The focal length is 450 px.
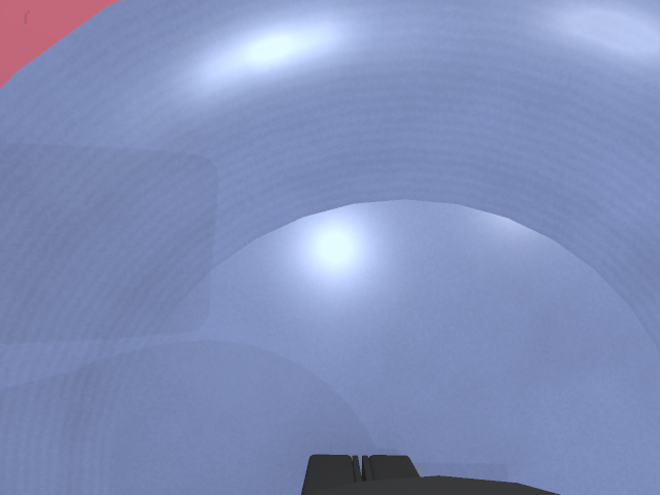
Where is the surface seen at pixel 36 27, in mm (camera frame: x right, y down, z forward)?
(-66, -49, 101)

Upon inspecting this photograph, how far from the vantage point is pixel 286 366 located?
10.2cm

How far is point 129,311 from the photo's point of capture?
0.323 feet

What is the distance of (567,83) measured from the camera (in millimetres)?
89

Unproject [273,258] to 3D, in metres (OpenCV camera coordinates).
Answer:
(-0.012, 0.002, 0.100)

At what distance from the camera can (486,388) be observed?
103 millimetres

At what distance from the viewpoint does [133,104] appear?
3.42 inches

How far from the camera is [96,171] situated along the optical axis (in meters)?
0.089

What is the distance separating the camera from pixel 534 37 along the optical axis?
0.284ft

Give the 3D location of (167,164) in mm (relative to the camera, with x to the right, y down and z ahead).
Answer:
(-33, -17, 91)

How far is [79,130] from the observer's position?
8.7cm

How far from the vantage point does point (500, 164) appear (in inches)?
3.78
